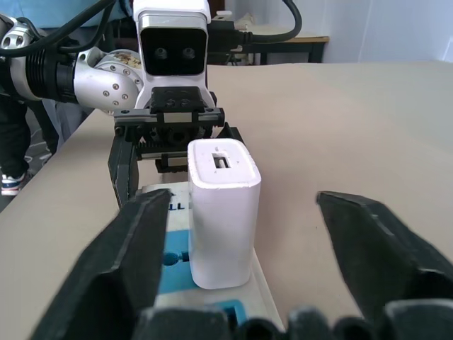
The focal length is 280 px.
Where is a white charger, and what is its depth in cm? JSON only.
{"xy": [224, 173], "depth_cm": 10.0}
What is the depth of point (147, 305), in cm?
7.2
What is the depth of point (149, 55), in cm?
18.6
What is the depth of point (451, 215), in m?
0.206
